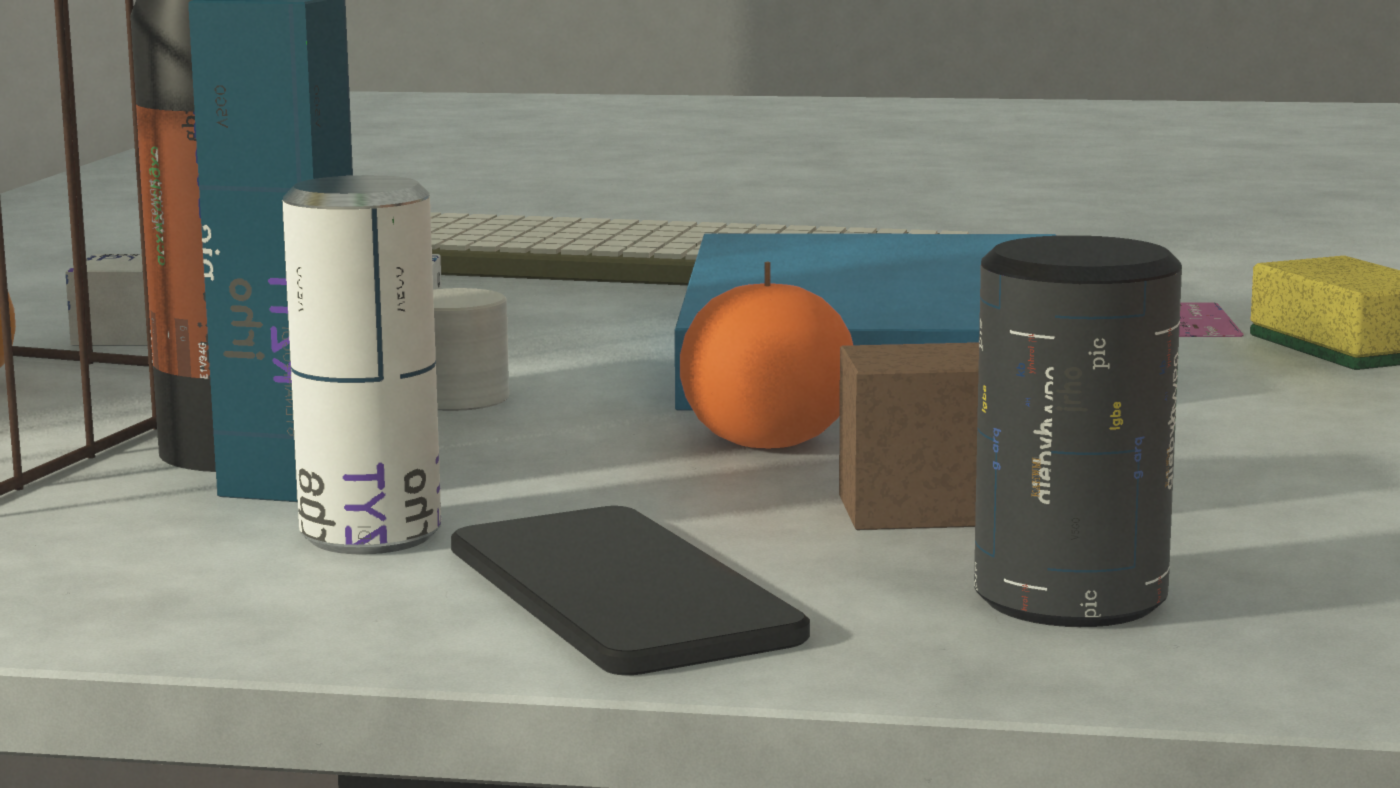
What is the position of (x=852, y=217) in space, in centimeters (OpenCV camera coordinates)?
(10.3, -11.9, 158.8)

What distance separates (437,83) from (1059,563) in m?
2.945

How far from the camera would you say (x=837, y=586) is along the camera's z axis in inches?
32.45

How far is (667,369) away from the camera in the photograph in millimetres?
1152

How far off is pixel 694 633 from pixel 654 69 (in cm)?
286.8

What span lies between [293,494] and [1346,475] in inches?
16.77

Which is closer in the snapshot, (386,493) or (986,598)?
(986,598)

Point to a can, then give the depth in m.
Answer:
(363, 362), 0.843 m

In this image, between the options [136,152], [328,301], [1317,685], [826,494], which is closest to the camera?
[1317,685]

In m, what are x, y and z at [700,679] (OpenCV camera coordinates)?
(0.000, 0.090, 0.736)

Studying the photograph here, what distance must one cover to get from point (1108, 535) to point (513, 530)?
0.734 ft

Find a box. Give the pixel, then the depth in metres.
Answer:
[244,174], 0.903 metres

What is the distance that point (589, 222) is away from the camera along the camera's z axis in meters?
1.474

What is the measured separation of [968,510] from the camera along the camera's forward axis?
889 millimetres

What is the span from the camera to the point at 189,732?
29.27 inches

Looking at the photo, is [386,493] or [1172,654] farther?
[386,493]

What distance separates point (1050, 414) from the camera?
0.762 meters

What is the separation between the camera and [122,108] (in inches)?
76.03

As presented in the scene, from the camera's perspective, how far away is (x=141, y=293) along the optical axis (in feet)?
3.955
